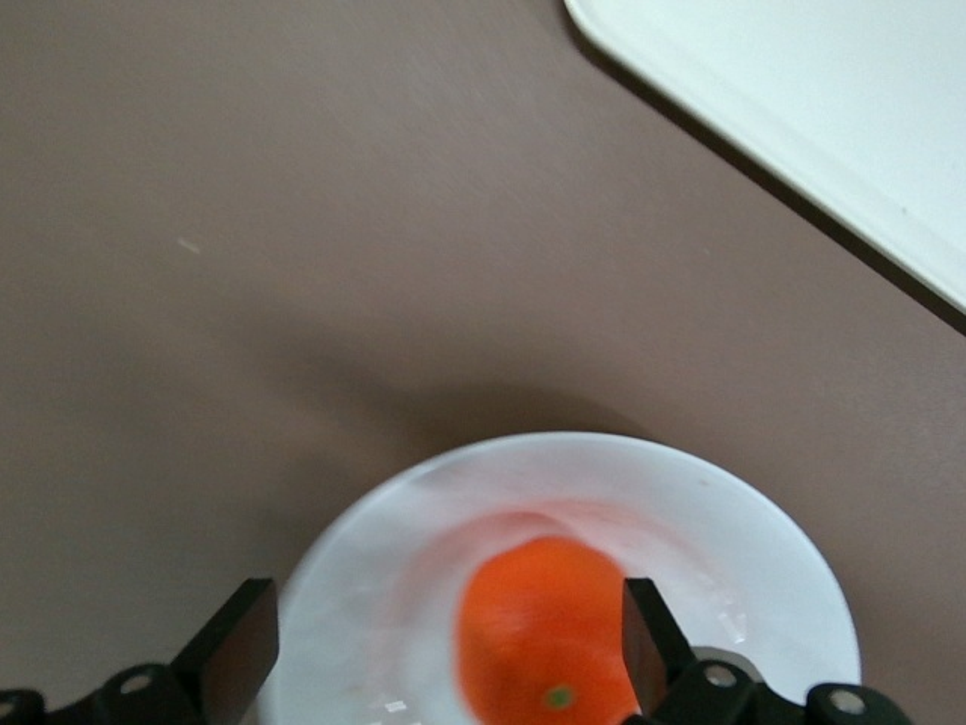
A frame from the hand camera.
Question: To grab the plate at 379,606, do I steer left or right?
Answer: Left.

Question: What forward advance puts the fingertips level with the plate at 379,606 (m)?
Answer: Around 0.06 metres.

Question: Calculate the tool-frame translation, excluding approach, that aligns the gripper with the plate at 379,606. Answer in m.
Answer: 0.03 metres left, then 0.03 metres down.

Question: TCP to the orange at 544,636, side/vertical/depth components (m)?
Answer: 0.03 metres right, then 0.03 metres down, then 0.02 metres forward.

